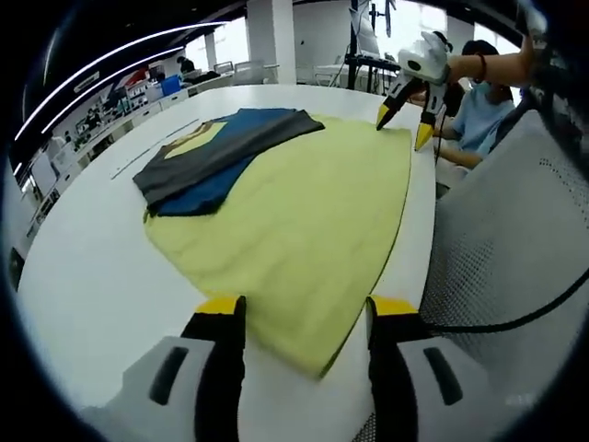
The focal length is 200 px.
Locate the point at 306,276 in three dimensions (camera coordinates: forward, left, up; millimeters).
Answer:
(135, -3, -43)

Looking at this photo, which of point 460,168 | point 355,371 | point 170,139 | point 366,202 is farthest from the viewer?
point 460,168

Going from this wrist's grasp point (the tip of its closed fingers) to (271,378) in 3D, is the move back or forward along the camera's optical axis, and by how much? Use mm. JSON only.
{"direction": "back", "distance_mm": 37}

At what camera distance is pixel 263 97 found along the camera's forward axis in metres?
0.528

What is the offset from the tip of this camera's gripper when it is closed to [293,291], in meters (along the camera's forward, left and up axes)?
(0.004, 0.005, -0.002)

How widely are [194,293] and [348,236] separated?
0.133 metres

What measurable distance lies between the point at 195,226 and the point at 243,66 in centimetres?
304.8

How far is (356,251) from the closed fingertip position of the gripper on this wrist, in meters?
0.055

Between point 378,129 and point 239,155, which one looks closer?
point 239,155

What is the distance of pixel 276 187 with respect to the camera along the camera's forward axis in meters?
0.204

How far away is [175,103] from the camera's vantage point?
5.442 ft

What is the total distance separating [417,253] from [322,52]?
5334mm

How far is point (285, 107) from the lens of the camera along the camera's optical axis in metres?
0.415

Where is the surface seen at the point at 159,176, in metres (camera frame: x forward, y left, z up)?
(0.234, 0.220, 0.061)

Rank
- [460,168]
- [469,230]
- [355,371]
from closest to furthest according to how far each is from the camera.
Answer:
[355,371] → [469,230] → [460,168]

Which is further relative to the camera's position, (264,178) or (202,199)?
(264,178)

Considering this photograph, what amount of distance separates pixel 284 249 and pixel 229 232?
0.054 m

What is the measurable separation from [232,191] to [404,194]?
189 millimetres

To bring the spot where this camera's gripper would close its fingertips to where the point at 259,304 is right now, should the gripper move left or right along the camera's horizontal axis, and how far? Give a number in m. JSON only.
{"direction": "left", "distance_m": 0.027}

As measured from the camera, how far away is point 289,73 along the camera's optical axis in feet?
12.126

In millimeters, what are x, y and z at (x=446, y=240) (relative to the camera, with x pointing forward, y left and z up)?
(149, -138, -24)

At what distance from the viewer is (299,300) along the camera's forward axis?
12.4 centimetres

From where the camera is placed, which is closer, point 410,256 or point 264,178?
point 410,256

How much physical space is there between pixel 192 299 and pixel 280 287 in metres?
0.070

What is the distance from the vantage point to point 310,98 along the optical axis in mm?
478

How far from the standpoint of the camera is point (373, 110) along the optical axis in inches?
15.78

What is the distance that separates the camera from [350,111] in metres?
0.380
